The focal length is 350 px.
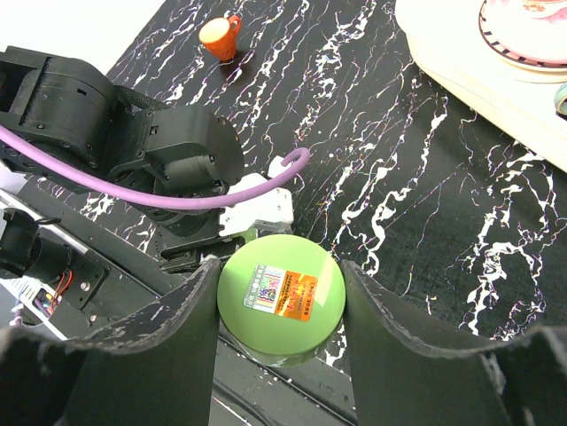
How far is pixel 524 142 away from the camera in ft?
1.39

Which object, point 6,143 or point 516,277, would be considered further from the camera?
point 516,277

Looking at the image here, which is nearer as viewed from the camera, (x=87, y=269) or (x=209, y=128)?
(x=209, y=128)

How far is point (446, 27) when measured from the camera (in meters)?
0.52

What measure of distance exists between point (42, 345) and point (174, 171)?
240 mm

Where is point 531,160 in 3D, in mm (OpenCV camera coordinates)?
(301, -70, 423)

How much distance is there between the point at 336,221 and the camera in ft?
1.53

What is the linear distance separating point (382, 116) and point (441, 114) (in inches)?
3.21

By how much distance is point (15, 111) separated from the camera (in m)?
0.21

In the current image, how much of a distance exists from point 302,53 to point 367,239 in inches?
14.63

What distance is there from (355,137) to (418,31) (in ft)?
0.52

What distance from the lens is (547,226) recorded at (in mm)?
388

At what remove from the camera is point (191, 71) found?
691 millimetres

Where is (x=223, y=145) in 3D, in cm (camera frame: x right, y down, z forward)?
(-4.9, -5.5, 26.7)

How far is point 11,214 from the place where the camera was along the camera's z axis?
0.47 metres

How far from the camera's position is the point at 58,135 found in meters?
0.22

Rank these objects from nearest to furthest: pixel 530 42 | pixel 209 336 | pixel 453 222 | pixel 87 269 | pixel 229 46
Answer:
pixel 209 336
pixel 453 222
pixel 530 42
pixel 87 269
pixel 229 46

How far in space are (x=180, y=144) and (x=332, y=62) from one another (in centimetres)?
43.2

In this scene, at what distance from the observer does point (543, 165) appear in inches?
16.38

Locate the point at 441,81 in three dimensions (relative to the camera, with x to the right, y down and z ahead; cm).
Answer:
(21.8, -19.1, 48.6)

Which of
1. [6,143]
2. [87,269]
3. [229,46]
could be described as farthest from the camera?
[229,46]

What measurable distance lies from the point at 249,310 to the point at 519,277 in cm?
36.9

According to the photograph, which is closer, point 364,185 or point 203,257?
point 203,257
